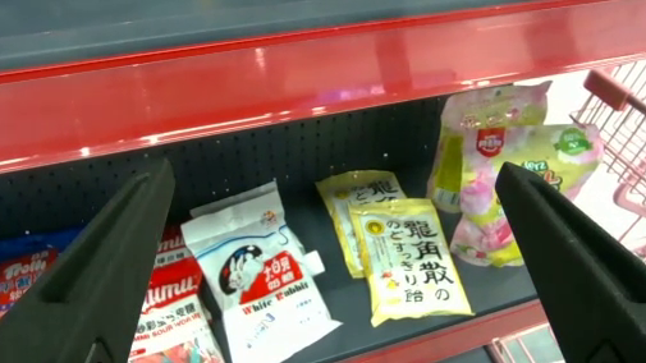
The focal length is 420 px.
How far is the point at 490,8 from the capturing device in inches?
8.71

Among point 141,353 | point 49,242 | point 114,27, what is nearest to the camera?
point 114,27

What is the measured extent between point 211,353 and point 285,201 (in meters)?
0.270

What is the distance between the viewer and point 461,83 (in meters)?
0.230

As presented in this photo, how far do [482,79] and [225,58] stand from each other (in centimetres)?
13.8

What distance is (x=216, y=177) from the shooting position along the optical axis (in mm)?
637

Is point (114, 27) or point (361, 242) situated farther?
point (361, 242)

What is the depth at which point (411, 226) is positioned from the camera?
2.049 feet

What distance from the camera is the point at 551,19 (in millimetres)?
233

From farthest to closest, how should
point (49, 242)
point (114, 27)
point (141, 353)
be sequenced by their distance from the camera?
point (49, 242)
point (141, 353)
point (114, 27)

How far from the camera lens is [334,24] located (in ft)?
0.659

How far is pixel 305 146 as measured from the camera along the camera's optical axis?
0.662 m

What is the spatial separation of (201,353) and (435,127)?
19.84 inches

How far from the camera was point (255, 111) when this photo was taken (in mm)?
201

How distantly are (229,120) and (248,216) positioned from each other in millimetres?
399

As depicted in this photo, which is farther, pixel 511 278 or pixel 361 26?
pixel 511 278

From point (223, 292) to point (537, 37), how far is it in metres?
0.431

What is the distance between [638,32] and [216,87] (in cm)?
24.6

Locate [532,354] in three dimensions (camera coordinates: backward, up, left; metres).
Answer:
(-0.944, -0.389, -0.468)

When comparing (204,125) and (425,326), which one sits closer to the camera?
(204,125)

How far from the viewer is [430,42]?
0.217 meters

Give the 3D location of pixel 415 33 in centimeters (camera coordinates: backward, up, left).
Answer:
(-21.2, 7.3, -4.5)

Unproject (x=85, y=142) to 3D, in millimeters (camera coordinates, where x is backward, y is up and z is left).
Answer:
(-184, 17, 107)
